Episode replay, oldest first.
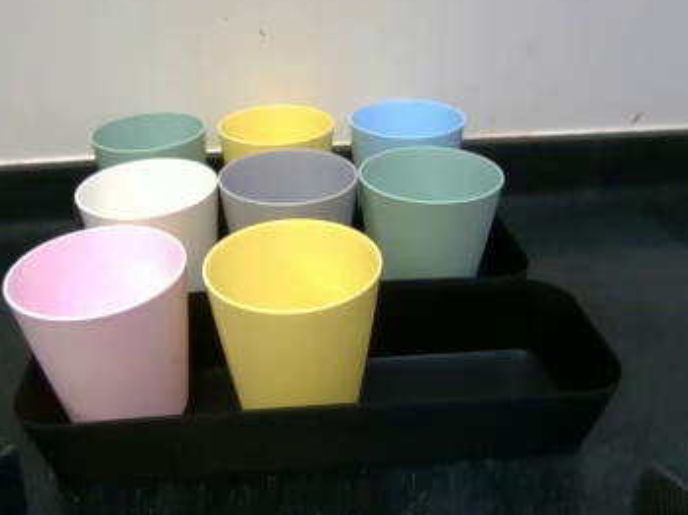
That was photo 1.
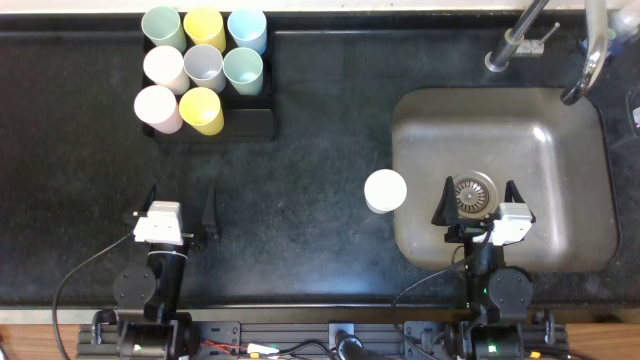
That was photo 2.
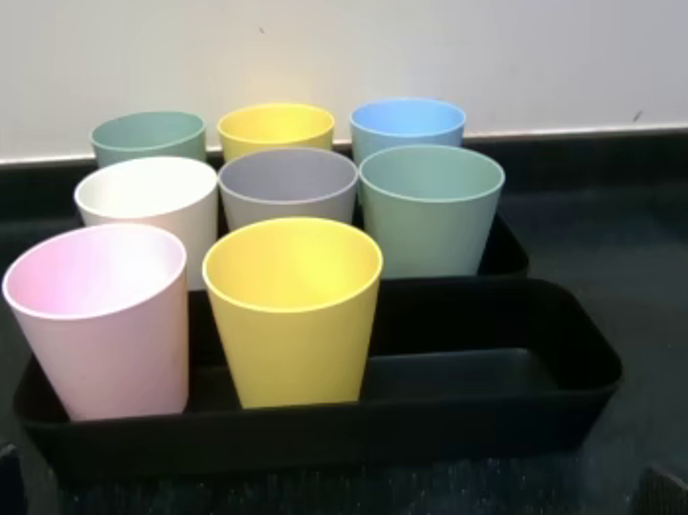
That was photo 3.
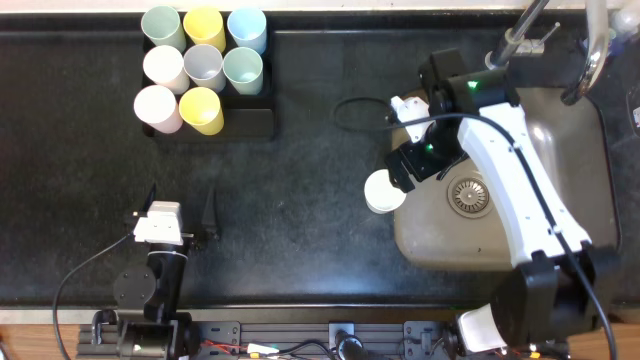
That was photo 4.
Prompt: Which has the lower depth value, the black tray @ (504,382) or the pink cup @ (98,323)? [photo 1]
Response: the pink cup

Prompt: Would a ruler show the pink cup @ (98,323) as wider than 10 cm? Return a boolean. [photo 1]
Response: false

